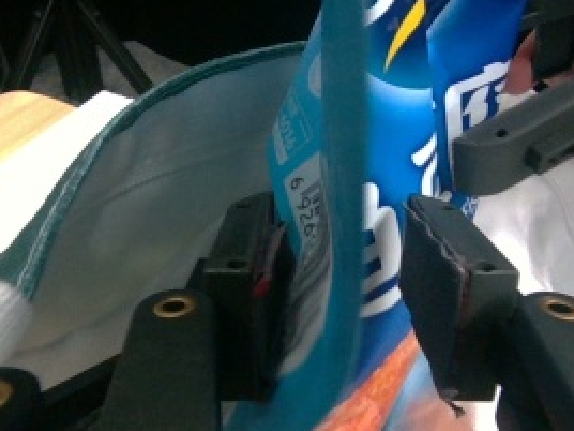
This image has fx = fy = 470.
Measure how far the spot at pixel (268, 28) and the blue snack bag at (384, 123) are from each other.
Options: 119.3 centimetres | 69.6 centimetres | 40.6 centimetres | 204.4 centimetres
119.3 centimetres
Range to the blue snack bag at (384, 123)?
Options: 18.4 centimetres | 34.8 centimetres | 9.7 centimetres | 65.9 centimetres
9.7 centimetres
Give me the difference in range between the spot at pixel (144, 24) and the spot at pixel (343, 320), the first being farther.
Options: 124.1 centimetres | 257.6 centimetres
124.1 centimetres
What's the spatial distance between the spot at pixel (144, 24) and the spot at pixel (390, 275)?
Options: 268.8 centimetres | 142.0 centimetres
142.0 centimetres
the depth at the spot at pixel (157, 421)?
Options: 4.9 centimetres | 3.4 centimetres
4.9 centimetres
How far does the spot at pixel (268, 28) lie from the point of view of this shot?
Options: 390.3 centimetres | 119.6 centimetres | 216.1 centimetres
119.6 centimetres
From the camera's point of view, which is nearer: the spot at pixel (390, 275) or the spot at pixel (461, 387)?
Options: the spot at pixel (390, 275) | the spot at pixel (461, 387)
the spot at pixel (461, 387)
